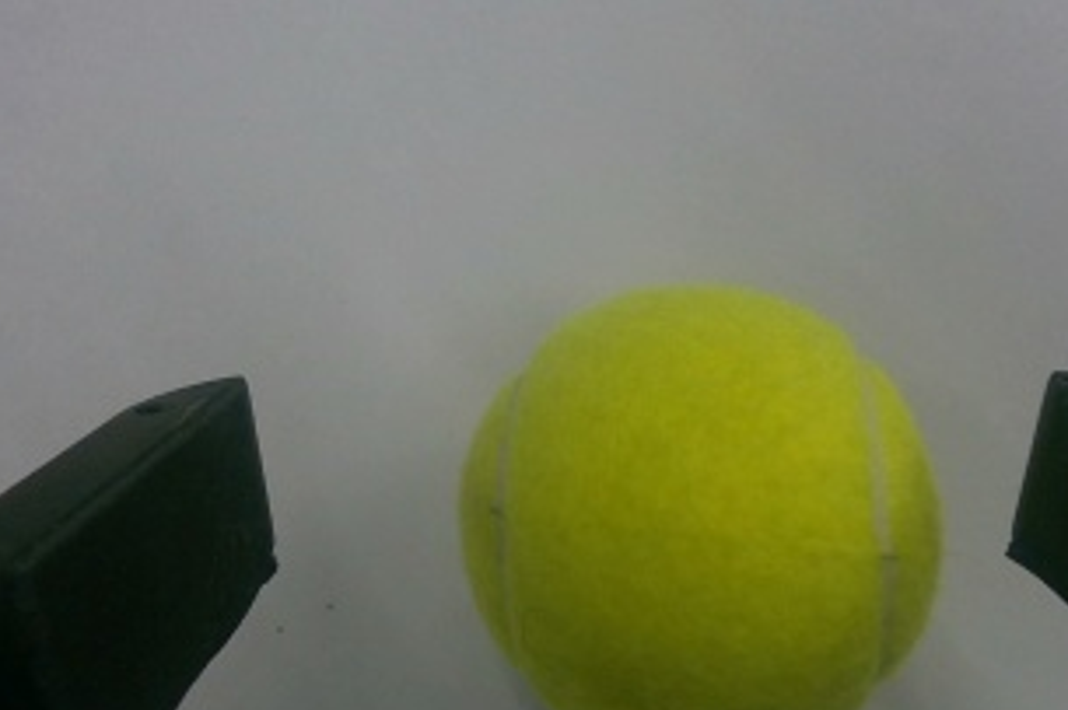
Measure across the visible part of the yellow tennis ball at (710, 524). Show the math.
Real size: about 5.9 cm
Endpoints: (463, 524), (940, 524)
Apparent size = 940 - 463 = 477 px
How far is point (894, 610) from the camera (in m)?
0.09
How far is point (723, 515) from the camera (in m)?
0.08
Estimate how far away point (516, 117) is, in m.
0.16
